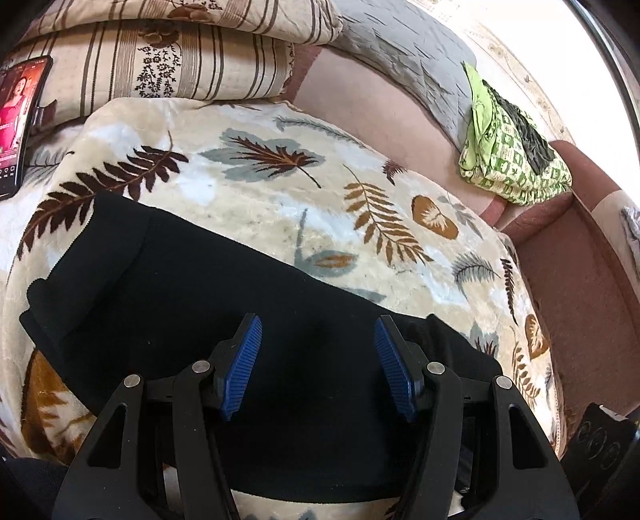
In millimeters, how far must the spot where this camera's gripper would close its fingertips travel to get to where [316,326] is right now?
19

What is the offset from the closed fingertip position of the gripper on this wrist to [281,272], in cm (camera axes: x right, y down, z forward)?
(-2.3, -2.8, 3.1)

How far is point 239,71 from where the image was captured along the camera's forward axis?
0.279 metres

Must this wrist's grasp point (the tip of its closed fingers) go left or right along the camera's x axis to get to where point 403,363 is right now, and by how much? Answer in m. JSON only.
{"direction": "right", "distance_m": 0.032}

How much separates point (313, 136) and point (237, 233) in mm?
275

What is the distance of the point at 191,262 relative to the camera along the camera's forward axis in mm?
137

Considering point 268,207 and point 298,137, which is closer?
point 268,207

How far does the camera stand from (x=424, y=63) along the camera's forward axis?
0.398 meters

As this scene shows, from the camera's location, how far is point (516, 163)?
44.6 cm

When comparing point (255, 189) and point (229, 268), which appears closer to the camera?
point (229, 268)

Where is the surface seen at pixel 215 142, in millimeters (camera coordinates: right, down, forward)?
(-125, -147, 259)

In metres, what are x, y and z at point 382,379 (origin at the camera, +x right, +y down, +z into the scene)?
(0.041, 0.073, 0.138)

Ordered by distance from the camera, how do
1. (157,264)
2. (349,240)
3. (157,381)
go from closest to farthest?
(157,381), (157,264), (349,240)

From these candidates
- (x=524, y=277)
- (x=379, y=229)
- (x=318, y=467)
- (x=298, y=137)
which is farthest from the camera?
(x=524, y=277)

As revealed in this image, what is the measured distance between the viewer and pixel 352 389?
0.424 ft

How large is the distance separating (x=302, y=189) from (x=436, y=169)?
486mm

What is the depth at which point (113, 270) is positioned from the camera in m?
0.108

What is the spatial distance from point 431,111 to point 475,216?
32.6 cm

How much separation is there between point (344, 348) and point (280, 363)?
0.136ft

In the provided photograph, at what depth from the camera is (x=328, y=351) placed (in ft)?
0.464

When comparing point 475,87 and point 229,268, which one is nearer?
point 229,268

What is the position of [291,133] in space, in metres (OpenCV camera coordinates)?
(-0.041, -0.207, 0.359)

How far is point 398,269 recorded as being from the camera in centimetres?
27.3

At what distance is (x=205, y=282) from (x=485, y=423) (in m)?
0.151

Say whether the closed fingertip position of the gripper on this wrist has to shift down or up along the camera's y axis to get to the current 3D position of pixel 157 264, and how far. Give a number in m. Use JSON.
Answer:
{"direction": "up", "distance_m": 0.033}

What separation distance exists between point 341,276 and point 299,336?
0.096 meters

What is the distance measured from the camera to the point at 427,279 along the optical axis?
28.5cm
